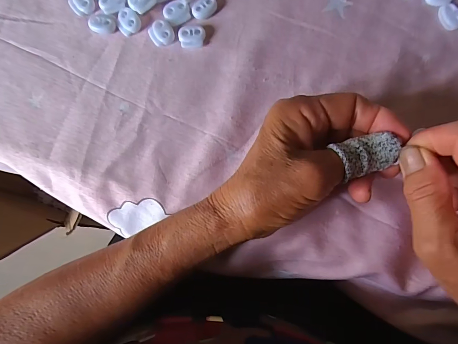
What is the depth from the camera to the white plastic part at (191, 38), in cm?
25.8
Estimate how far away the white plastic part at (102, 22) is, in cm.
26.1
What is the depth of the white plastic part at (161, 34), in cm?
25.9
